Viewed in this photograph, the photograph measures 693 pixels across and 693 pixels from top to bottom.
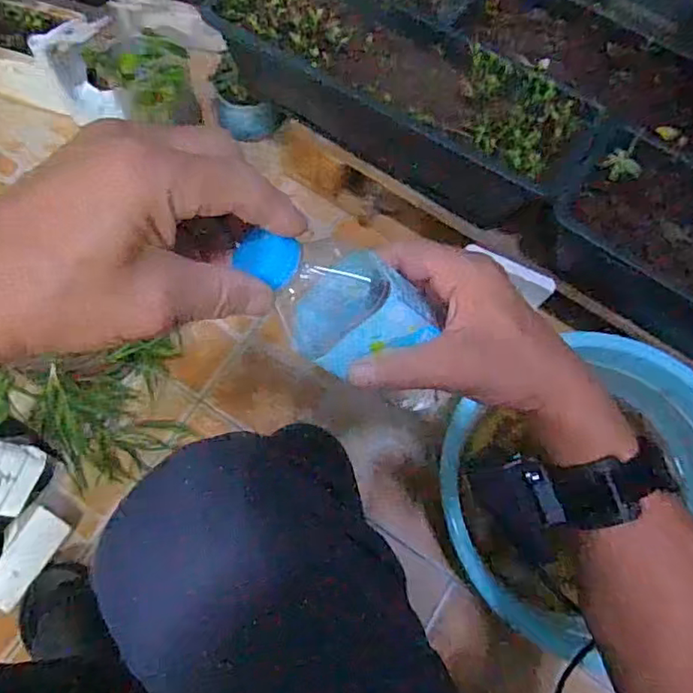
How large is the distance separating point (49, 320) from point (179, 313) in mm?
47

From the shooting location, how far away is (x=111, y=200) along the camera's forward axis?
196mm

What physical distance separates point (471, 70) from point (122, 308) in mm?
563

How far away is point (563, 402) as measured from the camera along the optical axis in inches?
12.25

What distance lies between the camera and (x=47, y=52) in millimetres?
680

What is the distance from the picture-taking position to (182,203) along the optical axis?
20.8 centimetres

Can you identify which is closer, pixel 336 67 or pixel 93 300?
pixel 93 300

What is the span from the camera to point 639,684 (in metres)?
0.327

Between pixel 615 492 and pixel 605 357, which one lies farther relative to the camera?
pixel 605 357

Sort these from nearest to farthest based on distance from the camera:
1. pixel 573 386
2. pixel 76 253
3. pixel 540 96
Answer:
pixel 76 253, pixel 573 386, pixel 540 96

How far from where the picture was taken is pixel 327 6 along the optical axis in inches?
26.22

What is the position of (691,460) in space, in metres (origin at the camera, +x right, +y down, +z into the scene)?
(0.382, 0.126, 0.673)

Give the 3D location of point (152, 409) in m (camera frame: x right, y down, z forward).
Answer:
(-0.249, 0.080, 0.725)

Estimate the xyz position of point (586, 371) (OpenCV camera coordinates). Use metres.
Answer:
(0.127, 0.013, 0.318)

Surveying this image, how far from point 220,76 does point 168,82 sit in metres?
0.075

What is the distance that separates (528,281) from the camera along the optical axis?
688 mm

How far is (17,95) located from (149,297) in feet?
2.573

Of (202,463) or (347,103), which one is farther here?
(347,103)

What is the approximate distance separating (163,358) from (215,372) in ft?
0.229

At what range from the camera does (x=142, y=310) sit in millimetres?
212

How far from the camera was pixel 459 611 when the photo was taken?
0.689m

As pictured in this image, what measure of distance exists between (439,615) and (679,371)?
386 mm

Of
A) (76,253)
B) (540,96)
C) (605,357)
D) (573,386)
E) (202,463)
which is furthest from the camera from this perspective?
(605,357)
